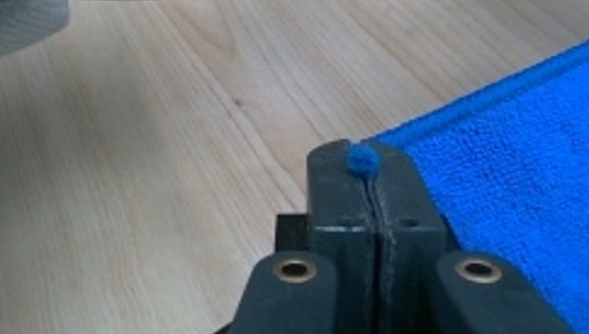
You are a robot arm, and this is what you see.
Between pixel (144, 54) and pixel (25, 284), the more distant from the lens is pixel (144, 54).
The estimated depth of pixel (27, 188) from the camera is 18.2 cm.
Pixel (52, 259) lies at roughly 16.7 cm from the camera.
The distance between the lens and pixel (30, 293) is 16.1 cm.
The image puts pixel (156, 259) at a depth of 16.7 cm.
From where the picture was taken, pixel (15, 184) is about 18.3 cm away.
